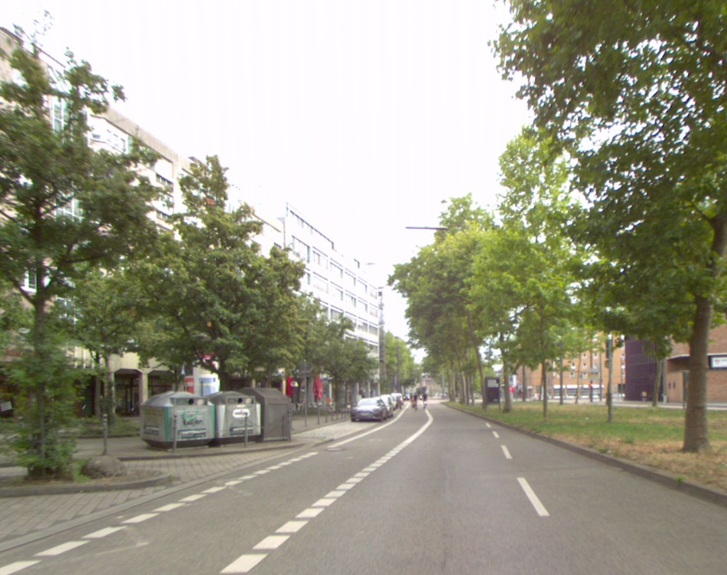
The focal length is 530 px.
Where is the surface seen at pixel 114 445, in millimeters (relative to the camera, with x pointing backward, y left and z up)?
(-18231, 8244, -5353)

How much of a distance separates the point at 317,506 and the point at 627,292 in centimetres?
828

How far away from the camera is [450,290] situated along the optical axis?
30260 mm

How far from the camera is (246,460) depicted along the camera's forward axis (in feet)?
47.1

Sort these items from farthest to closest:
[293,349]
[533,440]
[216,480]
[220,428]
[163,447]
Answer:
[293,349] > [533,440] > [220,428] > [163,447] > [216,480]

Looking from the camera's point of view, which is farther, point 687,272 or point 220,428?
point 220,428

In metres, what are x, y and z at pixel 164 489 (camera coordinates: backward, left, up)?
(-9.98, 3.72, -3.81)

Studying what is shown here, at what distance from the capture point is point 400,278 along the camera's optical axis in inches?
1645

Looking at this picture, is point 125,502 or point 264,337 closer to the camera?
point 125,502

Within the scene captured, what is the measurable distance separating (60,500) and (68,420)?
5.89ft

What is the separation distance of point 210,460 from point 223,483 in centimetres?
388

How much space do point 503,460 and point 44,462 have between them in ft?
32.5

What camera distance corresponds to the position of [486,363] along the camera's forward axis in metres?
41.9

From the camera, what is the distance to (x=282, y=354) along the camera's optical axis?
17793 mm

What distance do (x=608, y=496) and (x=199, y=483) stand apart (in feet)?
26.0

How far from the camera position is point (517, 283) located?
74.0 ft

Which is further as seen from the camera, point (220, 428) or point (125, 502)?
point (220, 428)

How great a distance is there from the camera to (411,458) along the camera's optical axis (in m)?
13.4

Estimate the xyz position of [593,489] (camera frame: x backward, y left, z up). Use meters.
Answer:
(-8.43, -4.09, -3.52)

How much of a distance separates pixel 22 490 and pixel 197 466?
421 centimetres

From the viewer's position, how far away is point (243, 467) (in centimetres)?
1295

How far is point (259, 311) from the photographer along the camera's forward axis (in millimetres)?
20126

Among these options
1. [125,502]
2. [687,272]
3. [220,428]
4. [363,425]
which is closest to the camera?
[125,502]
